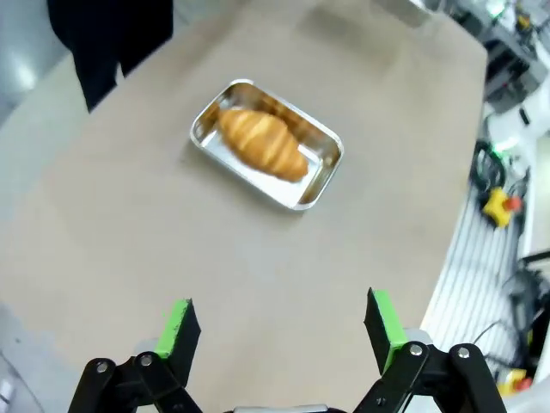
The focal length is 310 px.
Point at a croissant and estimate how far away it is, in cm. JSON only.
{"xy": [260, 139], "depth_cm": 40.3}
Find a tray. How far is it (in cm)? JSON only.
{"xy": [321, 146], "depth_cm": 43.5}
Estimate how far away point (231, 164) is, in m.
0.424
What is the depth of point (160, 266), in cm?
36.8
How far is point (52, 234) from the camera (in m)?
0.341
